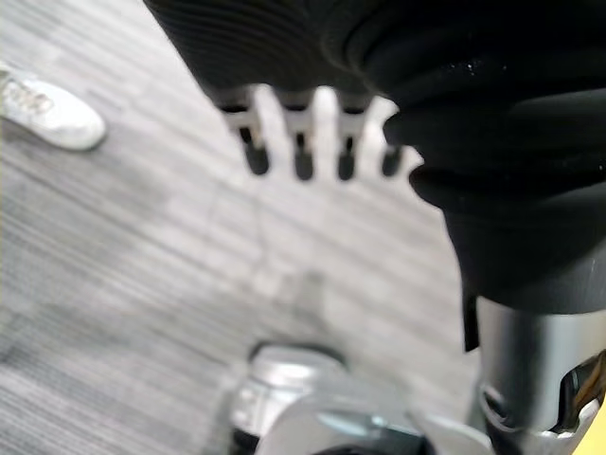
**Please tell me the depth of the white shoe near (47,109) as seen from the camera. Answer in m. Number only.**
0.560

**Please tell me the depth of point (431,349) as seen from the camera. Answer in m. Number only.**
0.607

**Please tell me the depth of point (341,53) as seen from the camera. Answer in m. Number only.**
0.070

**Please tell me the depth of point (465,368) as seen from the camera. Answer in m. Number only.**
0.611

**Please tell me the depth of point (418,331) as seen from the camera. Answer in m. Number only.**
0.612

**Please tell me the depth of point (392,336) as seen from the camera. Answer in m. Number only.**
0.596

